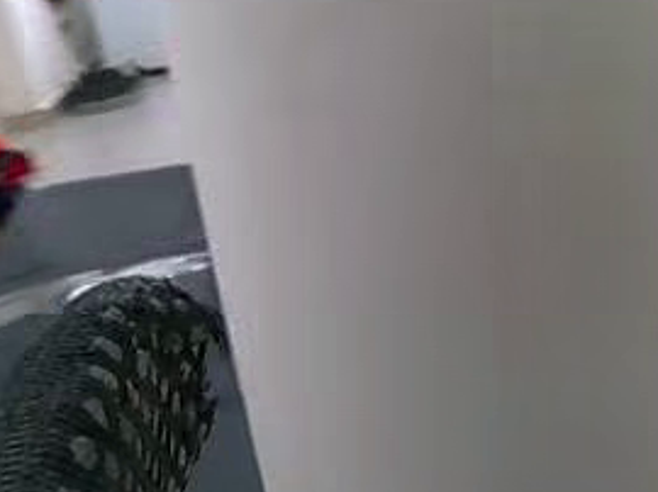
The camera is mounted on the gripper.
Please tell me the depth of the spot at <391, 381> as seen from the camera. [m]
around 0.055 metres

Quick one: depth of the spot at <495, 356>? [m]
around 0.053 metres

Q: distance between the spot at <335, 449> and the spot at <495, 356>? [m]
around 0.012 metres

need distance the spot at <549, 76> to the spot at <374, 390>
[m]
around 0.020 metres

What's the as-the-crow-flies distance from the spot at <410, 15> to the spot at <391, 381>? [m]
around 0.020 metres

